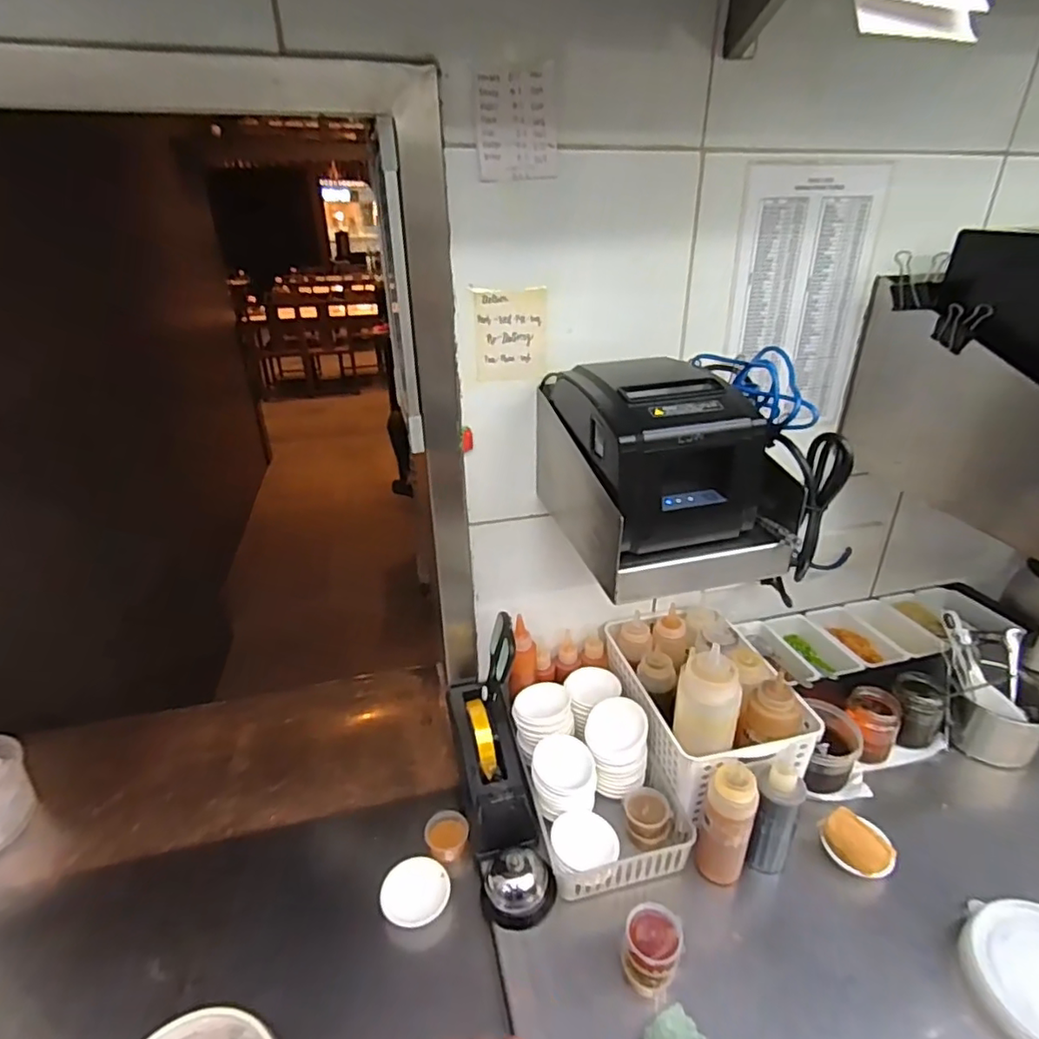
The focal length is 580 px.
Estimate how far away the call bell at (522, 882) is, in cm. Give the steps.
Edge pixels: (519, 846), (519, 929)
Physical size: about 9.1 cm
Apparent size = 929 - 846 = 83 px
Depth = focal length * physical size / apparent size = 580 * 9.1 / 83 = 63.6 cm
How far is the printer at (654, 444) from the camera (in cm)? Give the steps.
Edge pixels: (562, 424), (767, 424)
Physical size: about 20.0 cm
Apparent size = 767 - 562 = 205 px
Depth = focal length * physical size / apparent size = 580 * 20.0 / 205 = 56.6 cm
